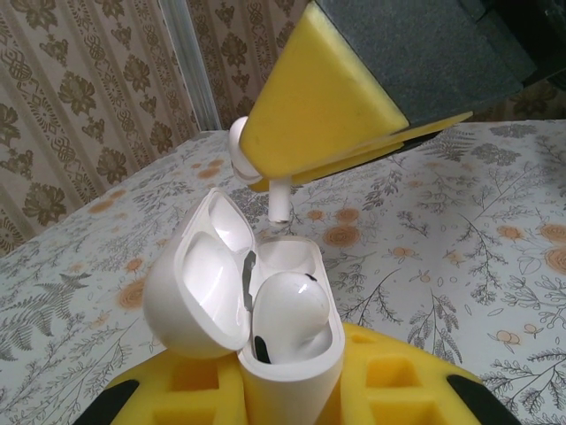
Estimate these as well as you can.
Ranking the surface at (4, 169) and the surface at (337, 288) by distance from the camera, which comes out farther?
surface at (4, 169)
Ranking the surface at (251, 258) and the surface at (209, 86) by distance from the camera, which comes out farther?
surface at (209, 86)
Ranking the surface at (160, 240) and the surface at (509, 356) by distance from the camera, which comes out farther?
surface at (160, 240)
